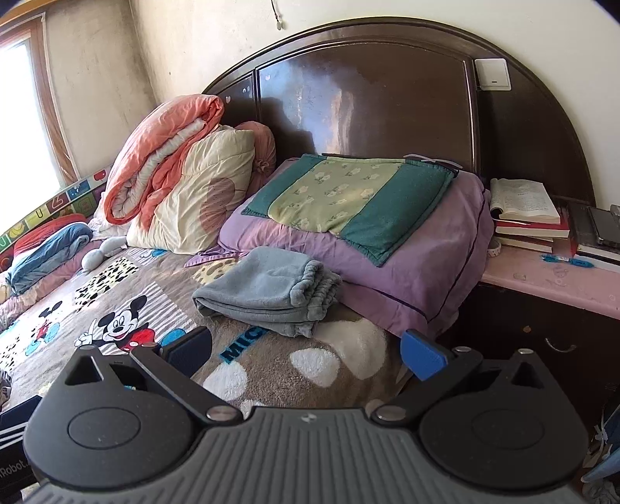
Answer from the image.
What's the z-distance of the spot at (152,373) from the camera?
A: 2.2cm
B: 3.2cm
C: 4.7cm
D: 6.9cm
D
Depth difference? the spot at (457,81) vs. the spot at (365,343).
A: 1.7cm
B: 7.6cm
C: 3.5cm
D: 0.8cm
B
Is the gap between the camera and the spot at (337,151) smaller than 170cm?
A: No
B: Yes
B
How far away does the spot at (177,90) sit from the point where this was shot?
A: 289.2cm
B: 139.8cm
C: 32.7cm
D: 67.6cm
B
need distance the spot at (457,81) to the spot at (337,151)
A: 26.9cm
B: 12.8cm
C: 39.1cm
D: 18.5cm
C
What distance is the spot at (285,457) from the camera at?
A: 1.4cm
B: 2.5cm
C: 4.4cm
C
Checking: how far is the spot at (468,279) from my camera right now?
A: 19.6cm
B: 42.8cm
B
